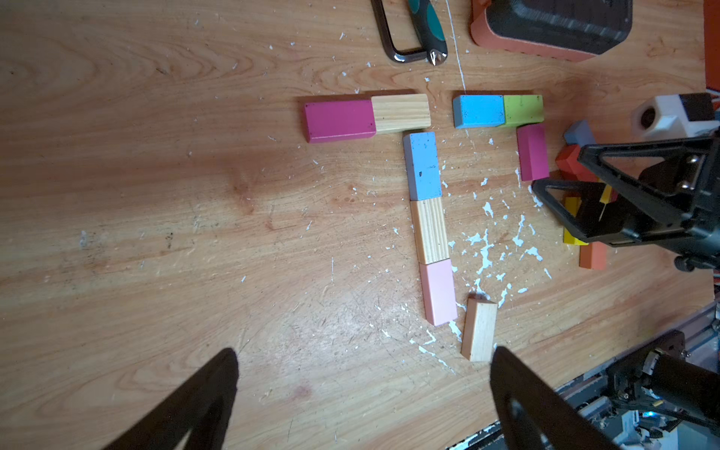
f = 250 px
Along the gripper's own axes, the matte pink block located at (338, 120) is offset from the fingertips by 0.021 m left, 0.060 m up and 0.165 m forward.
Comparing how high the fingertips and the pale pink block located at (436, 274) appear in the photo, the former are lower.
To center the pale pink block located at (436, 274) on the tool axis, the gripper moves 0.072 m right and 0.073 m down.
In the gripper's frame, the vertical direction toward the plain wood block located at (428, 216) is down.
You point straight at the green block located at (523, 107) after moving 0.182 m right and 0.064 m up.
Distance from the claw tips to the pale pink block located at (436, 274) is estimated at 0.172 m.
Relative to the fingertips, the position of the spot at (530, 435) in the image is lower.
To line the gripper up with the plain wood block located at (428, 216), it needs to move 0.064 m right.
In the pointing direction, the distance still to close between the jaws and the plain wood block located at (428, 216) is 0.159 m.
